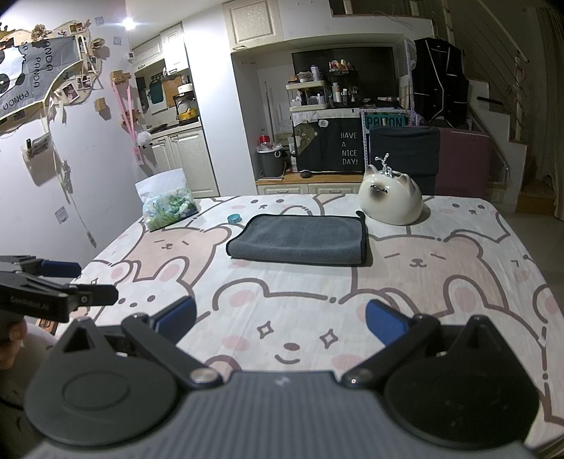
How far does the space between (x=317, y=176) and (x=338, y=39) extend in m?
1.293

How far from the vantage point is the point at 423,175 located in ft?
4.028

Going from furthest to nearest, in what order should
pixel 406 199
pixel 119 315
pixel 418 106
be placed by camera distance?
pixel 418 106, pixel 406 199, pixel 119 315

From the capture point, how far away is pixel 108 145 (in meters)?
0.992

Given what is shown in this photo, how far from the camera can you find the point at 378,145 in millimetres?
1200

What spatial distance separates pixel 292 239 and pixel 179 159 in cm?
244.9

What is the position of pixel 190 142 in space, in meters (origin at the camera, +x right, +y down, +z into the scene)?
(-0.938, -0.991, 2.444)

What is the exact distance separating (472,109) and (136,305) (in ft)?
7.902

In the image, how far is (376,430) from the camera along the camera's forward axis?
39 millimetres

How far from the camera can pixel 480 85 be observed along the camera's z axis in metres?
1.353

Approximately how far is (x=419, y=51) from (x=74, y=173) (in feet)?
7.524

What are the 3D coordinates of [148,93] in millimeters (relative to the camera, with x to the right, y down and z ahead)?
(-1745, -1905, 2704)

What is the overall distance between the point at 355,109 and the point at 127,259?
1.998m

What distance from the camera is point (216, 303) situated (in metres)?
0.473

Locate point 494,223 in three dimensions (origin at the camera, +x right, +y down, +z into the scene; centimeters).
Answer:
(56.3, -4.4, 52.9)

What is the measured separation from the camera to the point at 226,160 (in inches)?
96.37

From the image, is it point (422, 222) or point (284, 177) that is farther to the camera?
point (284, 177)

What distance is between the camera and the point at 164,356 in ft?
0.207

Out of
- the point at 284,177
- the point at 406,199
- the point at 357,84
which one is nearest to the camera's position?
the point at 406,199

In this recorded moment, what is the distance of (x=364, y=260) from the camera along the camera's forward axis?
49.7 cm

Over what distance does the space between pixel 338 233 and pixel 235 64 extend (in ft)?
6.941

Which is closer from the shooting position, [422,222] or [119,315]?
[119,315]

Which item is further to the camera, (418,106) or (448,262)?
(418,106)
